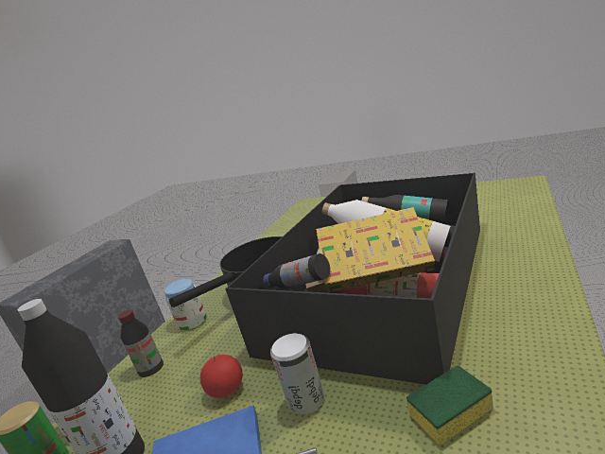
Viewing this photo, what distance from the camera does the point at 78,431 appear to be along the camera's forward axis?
608 millimetres

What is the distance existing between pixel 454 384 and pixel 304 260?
1.113 ft

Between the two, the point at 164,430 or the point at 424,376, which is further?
the point at 164,430

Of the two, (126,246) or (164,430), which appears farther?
(126,246)

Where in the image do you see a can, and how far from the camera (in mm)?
[298, 374], 640 mm

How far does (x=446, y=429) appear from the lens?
1.833 feet

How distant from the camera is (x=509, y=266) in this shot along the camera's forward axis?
0.926 metres

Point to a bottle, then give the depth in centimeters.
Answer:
(419, 203), 106.4 centimeters

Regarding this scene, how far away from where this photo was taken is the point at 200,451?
0.631 m

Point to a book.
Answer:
(374, 250)

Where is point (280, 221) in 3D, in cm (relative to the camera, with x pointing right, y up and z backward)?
(-8.7, 1.9, -160.1)

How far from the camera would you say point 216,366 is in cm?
73.9

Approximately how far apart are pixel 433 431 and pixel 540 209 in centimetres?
84.7

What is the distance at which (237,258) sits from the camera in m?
1.141

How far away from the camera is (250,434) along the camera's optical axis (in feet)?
2.092

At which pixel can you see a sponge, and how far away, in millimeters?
(450, 404), 576 millimeters

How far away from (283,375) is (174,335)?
0.463 metres

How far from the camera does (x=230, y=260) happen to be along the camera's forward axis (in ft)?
3.669

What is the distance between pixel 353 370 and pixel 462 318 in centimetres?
25.1

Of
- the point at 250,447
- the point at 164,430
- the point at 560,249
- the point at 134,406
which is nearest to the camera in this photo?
the point at 250,447

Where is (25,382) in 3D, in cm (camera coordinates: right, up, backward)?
(-153.0, -86.1, -227.3)
